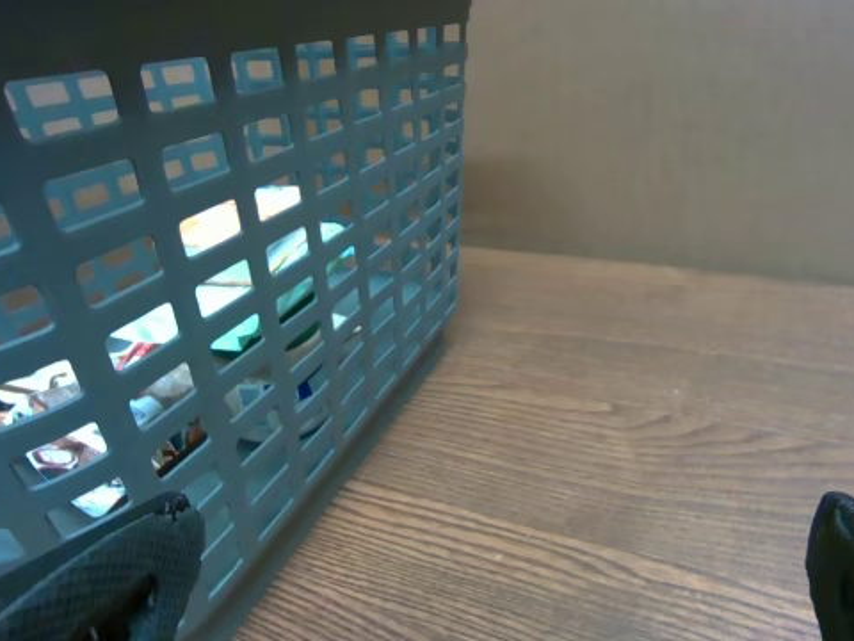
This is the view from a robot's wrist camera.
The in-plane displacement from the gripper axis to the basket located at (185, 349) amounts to 11.0 cm left and 2.7 cm down.
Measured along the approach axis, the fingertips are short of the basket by 10.9 cm.
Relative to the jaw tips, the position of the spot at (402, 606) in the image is lower.
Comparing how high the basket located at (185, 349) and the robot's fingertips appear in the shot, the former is higher.
